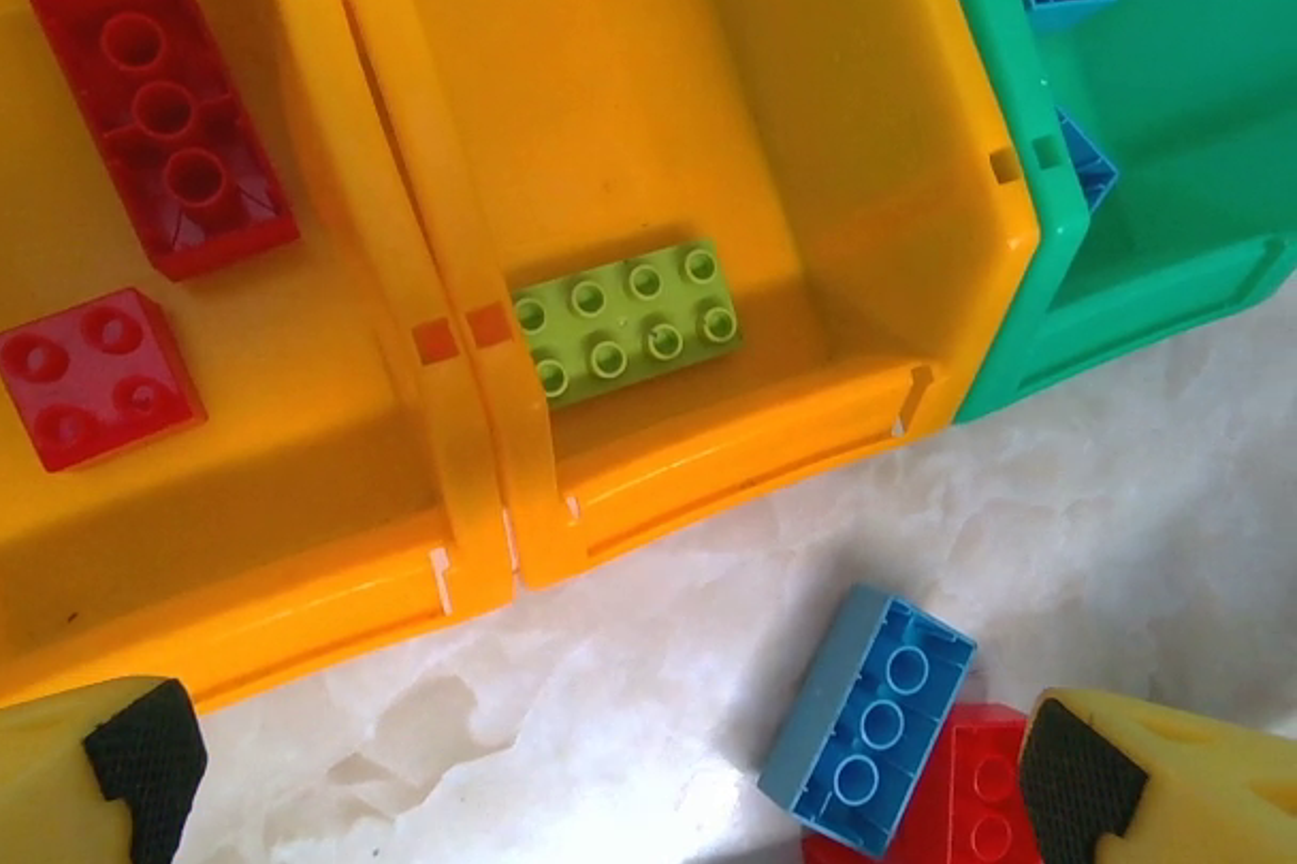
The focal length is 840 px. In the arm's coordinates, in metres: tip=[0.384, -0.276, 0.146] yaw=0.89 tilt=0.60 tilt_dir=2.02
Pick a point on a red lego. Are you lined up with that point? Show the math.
Red lego: pixel (129, 33)
Where the gripper would land if lowered vertically: (485, 609)
Offset right in the image ≈ -0.079 m
Offset up in the image ≈ 0.126 m
Image right, in the arm's axes = (cos(yaw), sin(yaw)) = (cos(0.89), sin(0.89)) = (0.629, 0.777)
Image up, in the arm's axes = (-sin(yaw), cos(yaw)) = (-0.777, 0.629)
Move = offset right × image right + offset up × image up = -0.079 × (0.629, 0.777) + 0.126 × (-0.777, 0.629) = (-0.148, 0.018) m
Target = tip + move = (0.384, -0.276) + (-0.148, 0.018) = (0.236, -0.258) m
Distance to move = √((-0.148)² + 0.018²) = 0.149 m
Lined up (within 0.02 m)? 0.149 ≥ 0.02, so no
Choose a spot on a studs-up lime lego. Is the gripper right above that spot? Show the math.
Studs-up lime lego: pixel (606, 327)
Where the gripper would land if lowered vertically: (485, 609)
Offset right in the image ≈ 0.033 m
Offset up in the image ≈ 0.068 m
Image right, in the arm's axes = (cos(yaw), sin(yaw)) = (cos(0.89), sin(0.89)) = (0.629, 0.777)
Image up, in the arm's axes = (-sin(yaw), cos(yaw)) = (-0.777, 0.629)
Move = offset right × image right + offset up × image up = 0.033 × (0.629, 0.777) + 0.068 × (-0.777, 0.629) = (-0.032, 0.068) m
Target = tip + move = (0.384, -0.276) + (-0.032, 0.068) = (0.352, -0.208) m
Distance to move = √((-0.032)² + 0.068²) = 0.075 m
Lined up (within 0.02 m)? 0.075 ≥ 0.02, so no
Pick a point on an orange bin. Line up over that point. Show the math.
Orange bin: pixel (617, 80)
Where the gripper would land if lowered vertically: (485, 609)
Offset right in the image ≈ 0.039 m
Offset up in the image ≈ 0.140 m
Image right, in the arm's axes = (cos(yaw), sin(yaw)) = (cos(0.89), sin(0.89)) = (0.629, 0.777)
Image up, in the arm's axes = (-sin(yaw), cos(yaw)) = (-0.777, 0.629)
Move = offset right × image right + offset up × image up = 0.039 × (0.629, 0.777) + 0.140 × (-0.777, 0.629) = (-0.084, 0.118) m
Target = tip + move = (0.384, -0.276) + (-0.084, 0.118) = (0.300, -0.158) m
Distance to move = √((-0.084)² + 0.118²) = 0.145 m
Already lined up (within 0.02 m)? 0.145 ≥ 0.02, so no
